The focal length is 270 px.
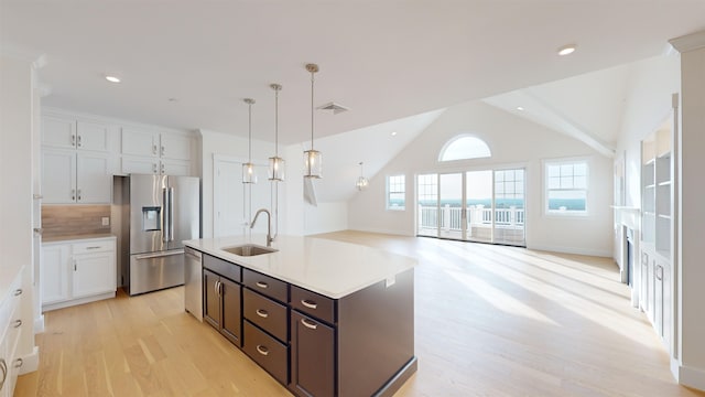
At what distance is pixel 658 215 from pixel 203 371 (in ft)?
13.5

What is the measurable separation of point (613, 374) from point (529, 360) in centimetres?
54

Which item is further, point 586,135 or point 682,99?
point 586,135

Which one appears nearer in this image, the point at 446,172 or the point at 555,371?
the point at 555,371

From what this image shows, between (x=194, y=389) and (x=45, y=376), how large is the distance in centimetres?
123

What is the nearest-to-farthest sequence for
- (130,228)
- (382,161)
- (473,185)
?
(130,228), (473,185), (382,161)

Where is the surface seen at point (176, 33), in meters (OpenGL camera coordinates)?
(-1.22, 1.14, -1.85)

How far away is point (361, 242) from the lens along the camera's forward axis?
7.75 metres

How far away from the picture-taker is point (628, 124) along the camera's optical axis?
3.94 m

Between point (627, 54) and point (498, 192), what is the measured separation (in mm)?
5389

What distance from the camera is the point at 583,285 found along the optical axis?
389cm

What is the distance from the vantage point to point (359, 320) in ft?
5.26

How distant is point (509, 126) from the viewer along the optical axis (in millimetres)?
6820

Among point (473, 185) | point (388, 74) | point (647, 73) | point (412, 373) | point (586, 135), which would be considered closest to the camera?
point (412, 373)

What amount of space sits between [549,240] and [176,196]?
764 cm

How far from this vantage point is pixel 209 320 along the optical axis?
8.86ft

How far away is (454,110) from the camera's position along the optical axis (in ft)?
25.4

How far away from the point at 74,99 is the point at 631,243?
282 inches

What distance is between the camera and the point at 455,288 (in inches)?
152

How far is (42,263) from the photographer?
311 cm

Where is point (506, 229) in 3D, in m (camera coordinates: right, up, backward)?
(4.11, -0.84, -7.16)

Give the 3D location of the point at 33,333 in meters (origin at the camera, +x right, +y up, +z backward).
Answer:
(-2.54, -1.08, -2.13)
